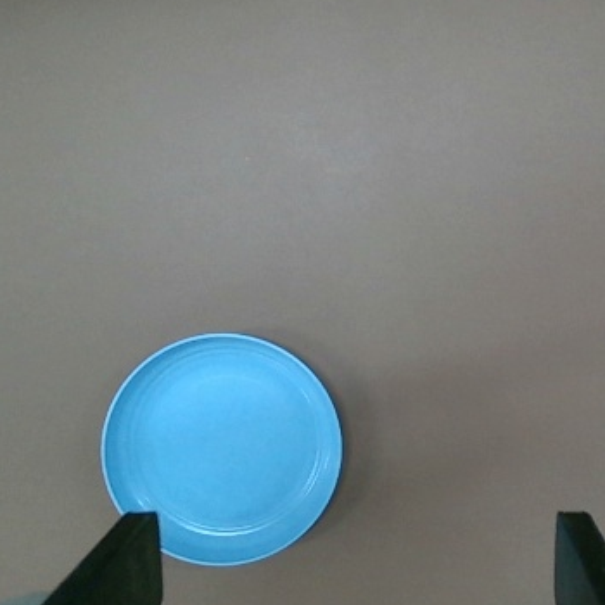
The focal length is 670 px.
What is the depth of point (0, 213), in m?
0.561
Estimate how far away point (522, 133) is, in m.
0.595
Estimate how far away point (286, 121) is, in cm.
57.7
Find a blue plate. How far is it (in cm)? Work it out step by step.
Location: (222, 445)
Edges: (140, 366), (305, 531)
Span in the image = √((305 − 140)² + (531 − 366)²) = 233 px
Actual span ≈ 19.8 cm
Depth = focal length × actual span / span in the image = 670 × 19.8 / 233 = 56.9 cm
